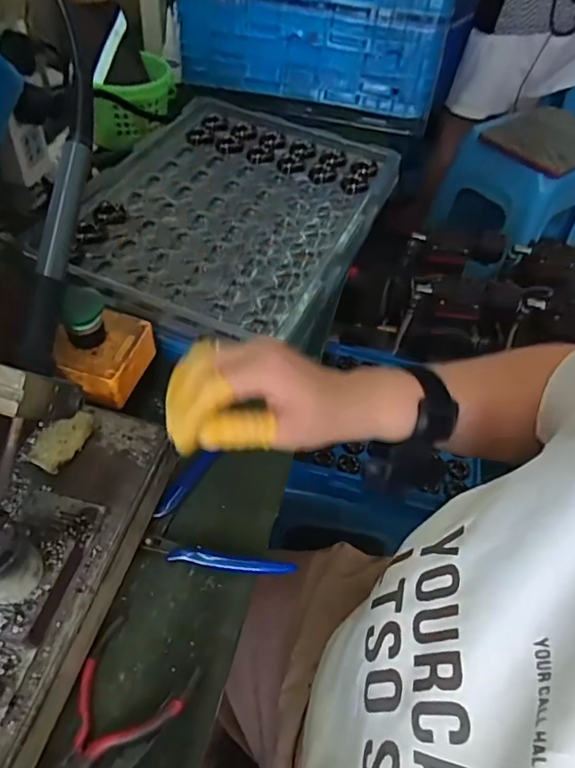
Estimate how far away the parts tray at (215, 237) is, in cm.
56.2
